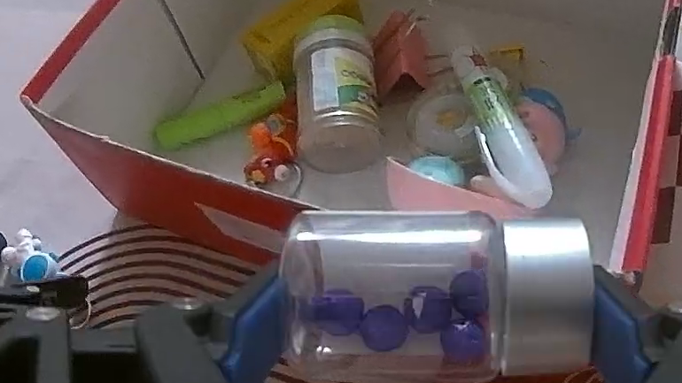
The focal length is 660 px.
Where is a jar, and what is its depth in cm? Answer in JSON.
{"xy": [337, 111], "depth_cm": 32.5}
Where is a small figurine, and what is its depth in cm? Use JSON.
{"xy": [27, 263], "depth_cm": 31.3}
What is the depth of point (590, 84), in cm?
37.1
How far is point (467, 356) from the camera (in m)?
0.117
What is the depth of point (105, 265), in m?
0.333
